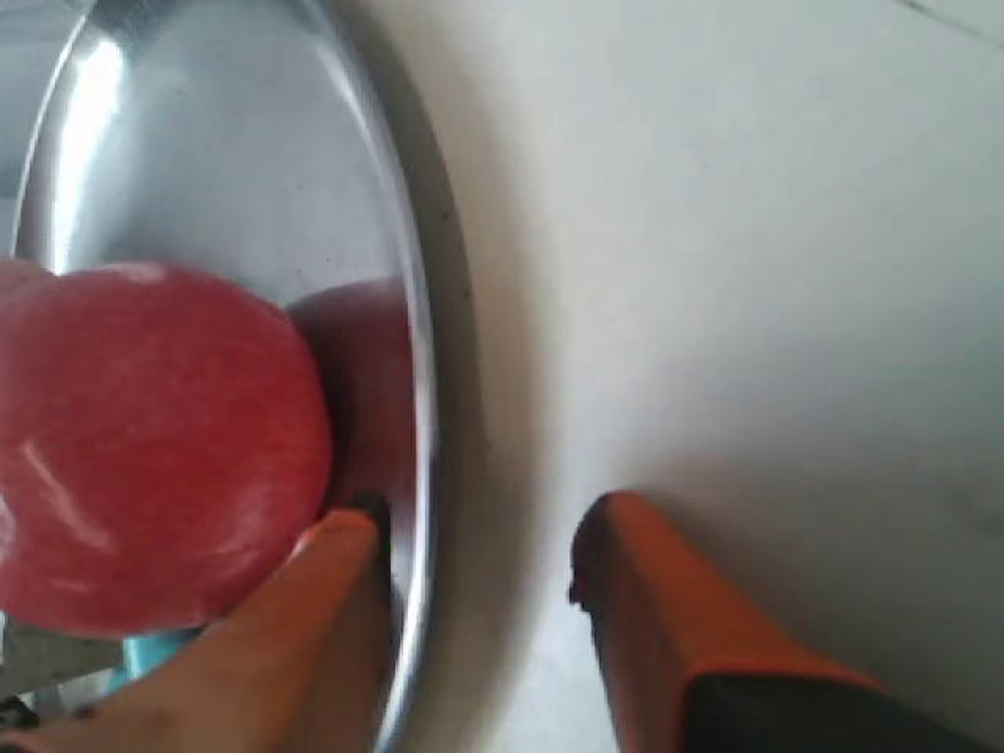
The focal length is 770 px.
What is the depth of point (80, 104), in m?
0.264
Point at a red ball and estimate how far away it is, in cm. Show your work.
Position in the image: (165, 435)
Endpoints: (165, 265), (165, 629)
Apparent span = 629 - 265 = 364 px
Real span ≈ 6.8 cm
Distance = focal length * real span / apparent span = 770 * 6.8 / 364 = 14.4 cm
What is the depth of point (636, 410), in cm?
11.9
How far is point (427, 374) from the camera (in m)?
0.142
